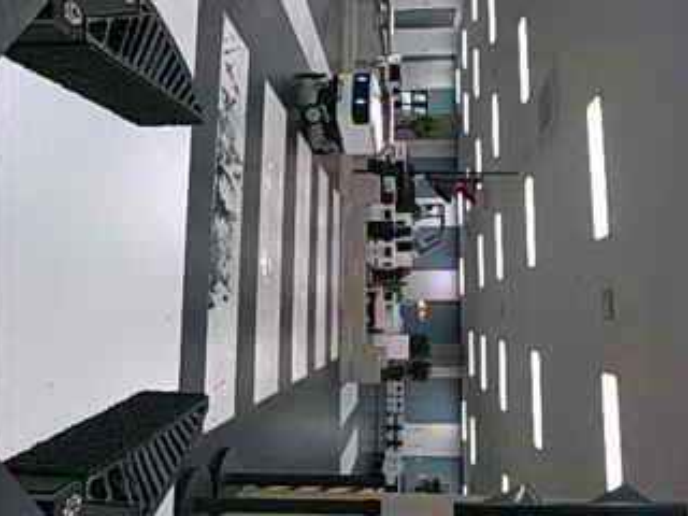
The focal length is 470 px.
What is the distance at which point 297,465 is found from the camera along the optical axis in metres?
4.177

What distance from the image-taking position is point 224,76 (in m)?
2.636

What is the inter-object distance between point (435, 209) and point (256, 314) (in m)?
9.411

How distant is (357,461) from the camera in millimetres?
8621

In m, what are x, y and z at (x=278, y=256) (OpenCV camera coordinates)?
(-0.497, -0.008, 3.649)

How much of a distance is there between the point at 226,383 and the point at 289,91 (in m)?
2.485

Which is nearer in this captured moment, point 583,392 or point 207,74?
point 207,74

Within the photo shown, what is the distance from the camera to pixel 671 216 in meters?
2.820

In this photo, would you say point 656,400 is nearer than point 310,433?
Yes

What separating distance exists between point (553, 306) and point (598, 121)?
224.5cm

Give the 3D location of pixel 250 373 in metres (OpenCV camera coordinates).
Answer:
(-0.589, 0.734, 3.031)

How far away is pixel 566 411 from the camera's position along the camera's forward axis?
4.825 meters

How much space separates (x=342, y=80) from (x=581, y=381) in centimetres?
372.5

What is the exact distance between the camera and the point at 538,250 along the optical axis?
5.915 meters

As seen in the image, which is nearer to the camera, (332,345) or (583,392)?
(583,392)

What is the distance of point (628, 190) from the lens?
340.2 cm

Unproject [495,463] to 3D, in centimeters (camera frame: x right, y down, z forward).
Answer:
(289.5, 392.3, 869.2)

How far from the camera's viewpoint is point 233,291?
2.766 metres

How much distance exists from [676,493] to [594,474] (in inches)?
55.25

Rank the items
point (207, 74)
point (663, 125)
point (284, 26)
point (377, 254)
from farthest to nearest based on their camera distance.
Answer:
point (377, 254) > point (284, 26) > point (663, 125) > point (207, 74)

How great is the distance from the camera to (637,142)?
3273 millimetres

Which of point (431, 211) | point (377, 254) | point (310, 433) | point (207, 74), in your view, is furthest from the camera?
point (431, 211)

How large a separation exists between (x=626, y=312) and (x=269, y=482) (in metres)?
2.858
